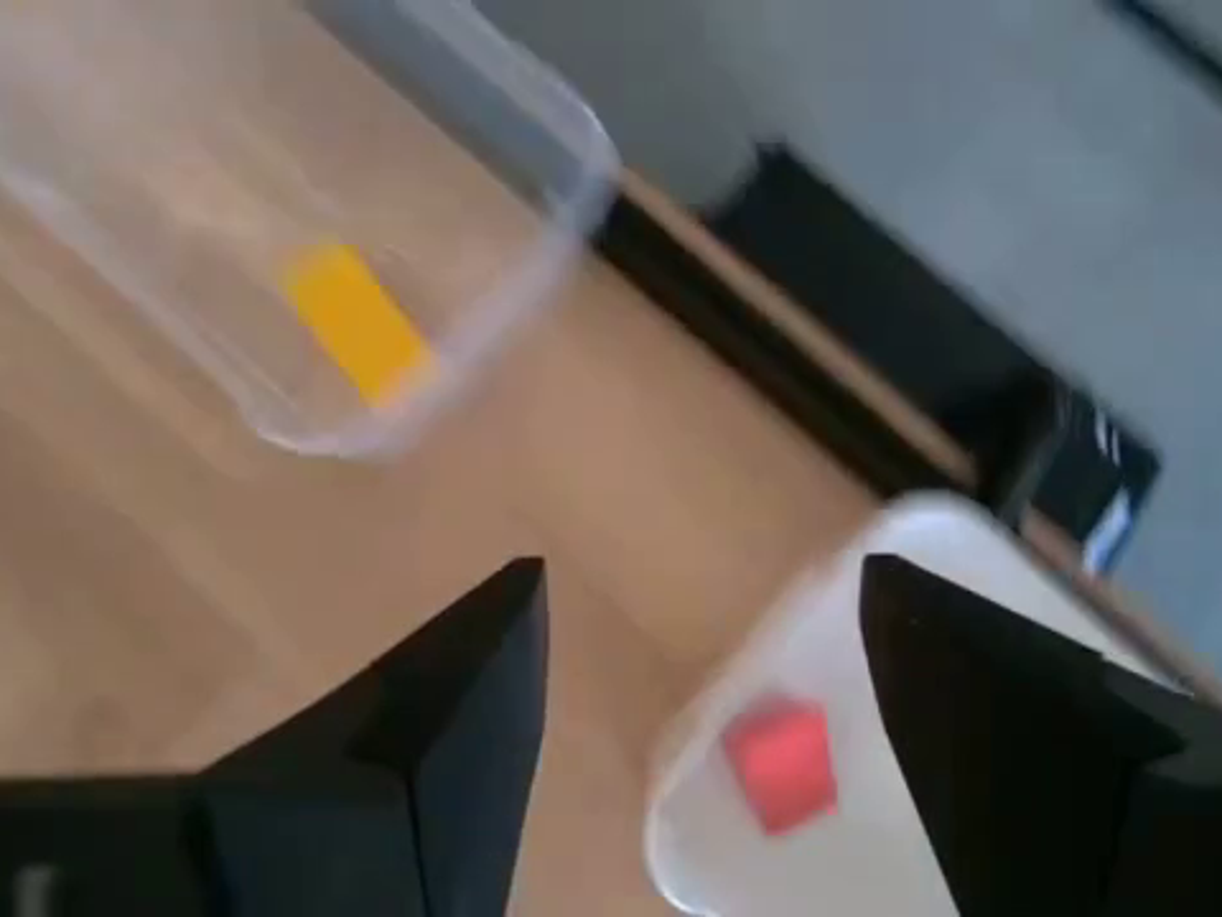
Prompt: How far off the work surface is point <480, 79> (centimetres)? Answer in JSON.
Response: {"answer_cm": 1.9}

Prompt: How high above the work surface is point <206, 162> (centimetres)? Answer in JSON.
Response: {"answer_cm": 0.0}

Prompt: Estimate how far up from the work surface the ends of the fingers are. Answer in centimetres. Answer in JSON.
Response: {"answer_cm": 20.5}

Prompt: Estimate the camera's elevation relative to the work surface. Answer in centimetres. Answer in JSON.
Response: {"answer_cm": 31.4}

